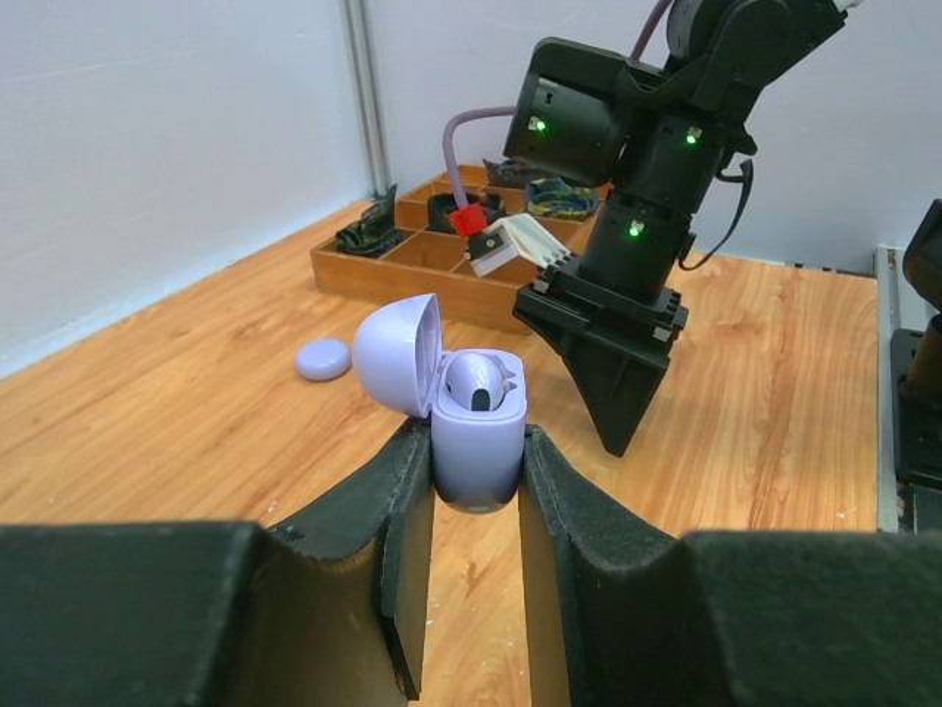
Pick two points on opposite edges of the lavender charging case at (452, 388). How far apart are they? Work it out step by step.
Physical size ≈ 4.8 cm
Edge pixels: (393, 304), (518, 482)
Apparent size = √((518 − 393)² + (482 − 304)²) = 218 px
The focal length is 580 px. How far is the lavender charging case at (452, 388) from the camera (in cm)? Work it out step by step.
Depth = focal length × physical size ÷ apparent size = 580 × 4.8 ÷ 218 = 12.8 cm
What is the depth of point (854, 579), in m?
0.03
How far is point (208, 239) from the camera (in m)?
0.73
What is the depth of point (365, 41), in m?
0.85
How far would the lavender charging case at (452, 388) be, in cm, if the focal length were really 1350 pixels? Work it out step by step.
Depth = focal length × physical size ÷ apparent size = 1350 × 4.8 ÷ 218 = 29.7 cm
